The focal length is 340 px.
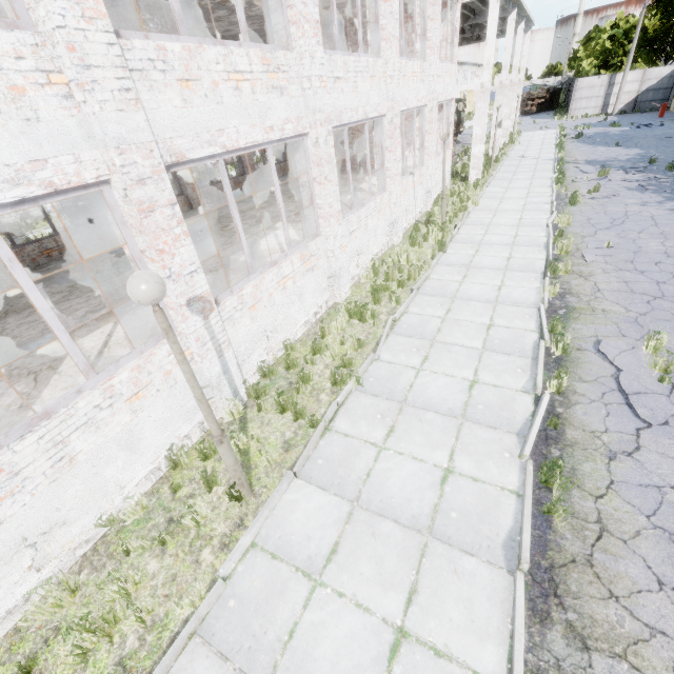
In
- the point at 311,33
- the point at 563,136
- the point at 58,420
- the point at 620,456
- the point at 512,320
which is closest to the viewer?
the point at 58,420

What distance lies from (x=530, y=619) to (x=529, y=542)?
27.4 inches

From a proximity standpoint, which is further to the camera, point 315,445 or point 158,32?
point 158,32

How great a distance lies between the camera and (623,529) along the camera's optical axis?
155 inches

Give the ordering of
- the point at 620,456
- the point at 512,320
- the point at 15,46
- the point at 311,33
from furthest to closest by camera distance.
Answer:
the point at 512,320, the point at 311,33, the point at 620,456, the point at 15,46

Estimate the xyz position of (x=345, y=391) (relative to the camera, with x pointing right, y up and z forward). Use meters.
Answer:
(0.17, -1.00, 6.23)

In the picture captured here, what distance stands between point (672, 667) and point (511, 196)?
55.1 feet

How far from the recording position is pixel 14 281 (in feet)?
34.8

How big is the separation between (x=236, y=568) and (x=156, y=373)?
283cm

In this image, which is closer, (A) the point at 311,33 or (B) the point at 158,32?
(A) the point at 311,33

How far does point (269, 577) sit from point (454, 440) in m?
3.15

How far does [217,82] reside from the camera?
5000 mm

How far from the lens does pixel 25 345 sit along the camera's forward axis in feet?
22.9

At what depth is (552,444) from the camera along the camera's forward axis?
4953 millimetres

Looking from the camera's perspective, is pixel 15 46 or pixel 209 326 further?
pixel 209 326

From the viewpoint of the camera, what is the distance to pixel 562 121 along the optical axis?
37469mm

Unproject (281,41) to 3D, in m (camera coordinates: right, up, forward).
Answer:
(-1.06, 5.64, 6.44)

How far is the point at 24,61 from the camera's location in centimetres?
318

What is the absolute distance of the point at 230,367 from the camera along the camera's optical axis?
5984 millimetres

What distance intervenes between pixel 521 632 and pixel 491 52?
20.9 m

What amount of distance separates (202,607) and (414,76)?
14.9 metres

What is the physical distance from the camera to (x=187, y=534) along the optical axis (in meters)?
4.53

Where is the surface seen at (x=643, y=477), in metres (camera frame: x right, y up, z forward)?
(4.01, -1.84, 4.40)
